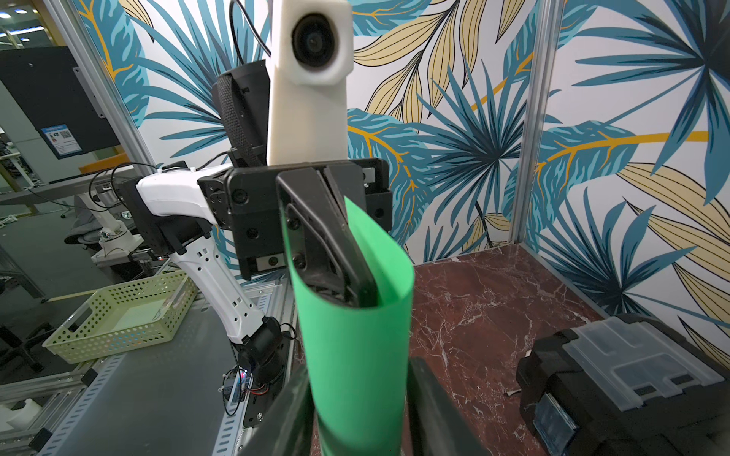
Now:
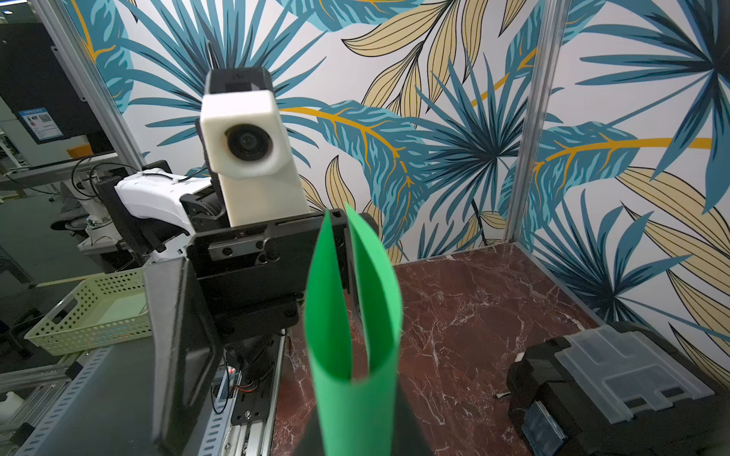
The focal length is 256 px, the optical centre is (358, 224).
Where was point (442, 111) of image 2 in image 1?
[443, 116]
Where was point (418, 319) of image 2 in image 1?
[426, 320]
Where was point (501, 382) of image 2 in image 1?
[511, 380]
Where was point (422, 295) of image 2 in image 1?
[429, 296]
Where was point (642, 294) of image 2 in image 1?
[649, 288]
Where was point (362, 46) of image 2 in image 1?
[364, 57]
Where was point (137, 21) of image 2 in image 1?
[153, 41]
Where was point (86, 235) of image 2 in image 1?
[98, 248]
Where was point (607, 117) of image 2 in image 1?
[605, 116]
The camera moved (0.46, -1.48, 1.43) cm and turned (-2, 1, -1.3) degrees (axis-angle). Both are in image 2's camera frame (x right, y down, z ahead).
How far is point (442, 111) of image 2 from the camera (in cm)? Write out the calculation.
Same point in image 1: (443, 116)
Lens distortion: small
With the camera's turn undone = (443, 116) rotated by (2, -1, 1.3) degrees = (442, 108)
Shift in y = 108 - 111 = -3 px, too small to triangulate
Depth by eye ≈ 64.4 cm
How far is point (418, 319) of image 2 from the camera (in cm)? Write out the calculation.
Same point in image 1: (426, 320)
Lens distortion: small
With the camera's turn undone = (426, 320) rotated by (2, -1, 1.3) degrees = (418, 311)
Shift in y = 311 - 319 = -8 px, too small to triangulate
Depth by eye ≈ 63.4 cm
